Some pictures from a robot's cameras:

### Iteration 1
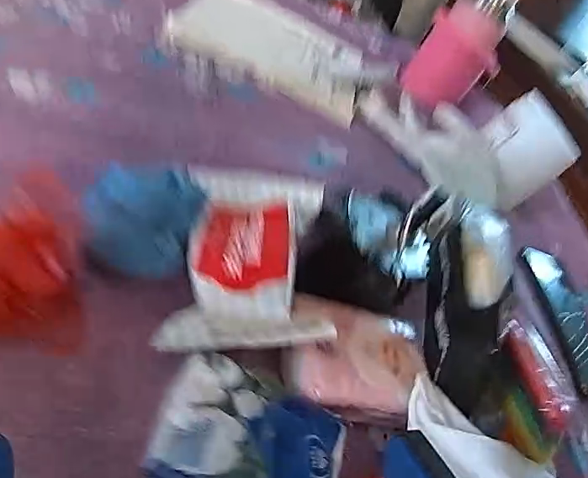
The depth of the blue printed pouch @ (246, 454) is 0.170 m.
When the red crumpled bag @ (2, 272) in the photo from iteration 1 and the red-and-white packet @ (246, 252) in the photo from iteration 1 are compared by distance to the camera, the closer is the red crumpled bag.

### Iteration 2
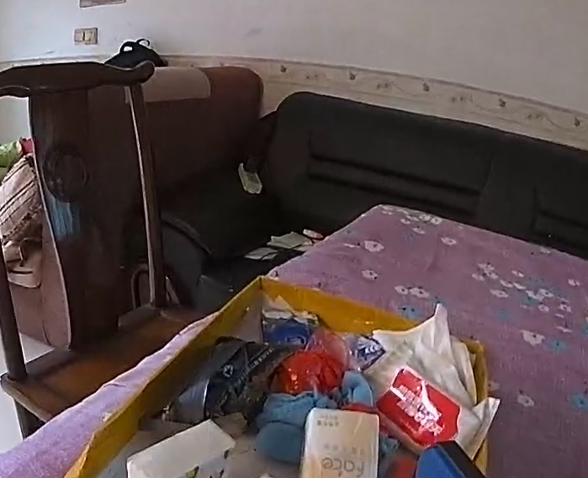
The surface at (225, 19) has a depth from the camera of 2.110 m.
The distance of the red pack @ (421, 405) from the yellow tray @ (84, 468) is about 0.235 m.
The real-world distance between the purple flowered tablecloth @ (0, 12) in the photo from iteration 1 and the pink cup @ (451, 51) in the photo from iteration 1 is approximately 0.467 m.
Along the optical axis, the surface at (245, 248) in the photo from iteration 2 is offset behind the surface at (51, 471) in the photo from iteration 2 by 1.333 m.
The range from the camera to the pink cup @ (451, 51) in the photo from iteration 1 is 0.556 m.
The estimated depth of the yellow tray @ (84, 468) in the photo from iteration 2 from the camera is 0.250 m.
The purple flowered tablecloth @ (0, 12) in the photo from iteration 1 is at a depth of 0.337 m.
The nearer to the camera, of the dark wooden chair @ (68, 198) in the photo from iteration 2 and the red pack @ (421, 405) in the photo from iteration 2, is the red pack.
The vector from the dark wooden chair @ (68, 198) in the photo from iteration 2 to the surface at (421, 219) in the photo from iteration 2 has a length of 0.624 m.
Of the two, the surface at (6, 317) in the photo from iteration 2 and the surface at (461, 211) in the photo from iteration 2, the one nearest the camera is the surface at (6, 317) in the photo from iteration 2.
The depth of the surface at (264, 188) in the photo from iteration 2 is 1.856 m.
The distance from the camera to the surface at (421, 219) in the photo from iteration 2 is 0.909 m.
